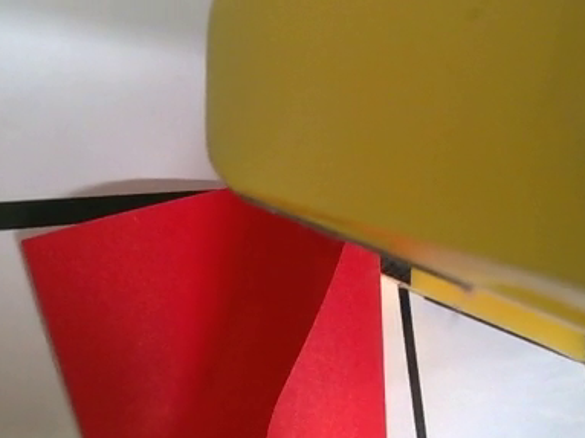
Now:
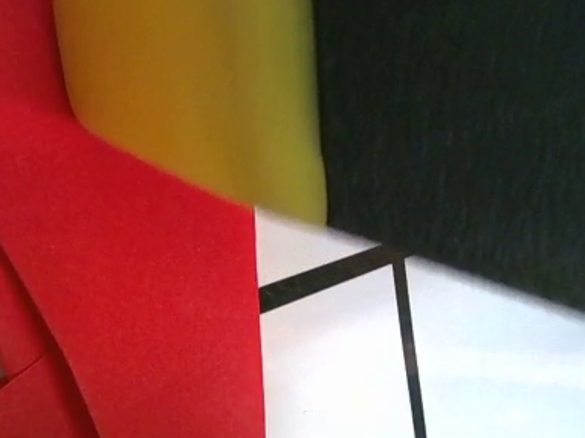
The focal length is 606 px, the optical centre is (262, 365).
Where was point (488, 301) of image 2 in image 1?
out of view
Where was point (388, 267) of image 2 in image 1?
out of view
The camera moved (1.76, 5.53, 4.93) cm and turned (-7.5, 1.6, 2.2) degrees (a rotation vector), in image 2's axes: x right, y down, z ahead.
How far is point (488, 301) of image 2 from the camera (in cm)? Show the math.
Same point in image 1: out of view, so can't triangulate
Estimated depth ~ 13.8 cm
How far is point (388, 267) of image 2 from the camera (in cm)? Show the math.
Same point in image 1: out of view, so can't triangulate
Estimated depth ~ 11.2 cm
